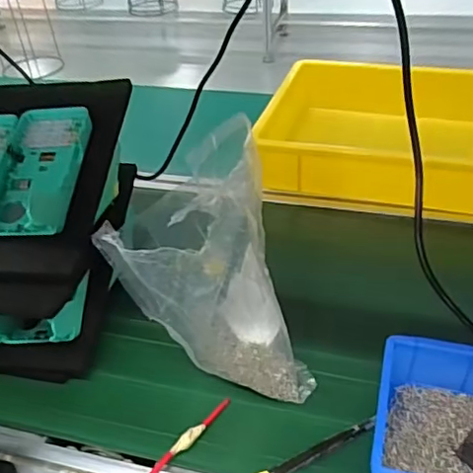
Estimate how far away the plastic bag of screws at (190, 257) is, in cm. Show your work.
Edge pixels: (232, 117), (303, 403)
Actual span ≈ 26.2 cm
Span in the image = √((303 − 232)² + (403 − 117)²) = 295 px
Focal length ≈ 560 px
Depth = focal length × actual span ÷ span in the image = 560 × 26.2 ÷ 295 = 49.7 cm
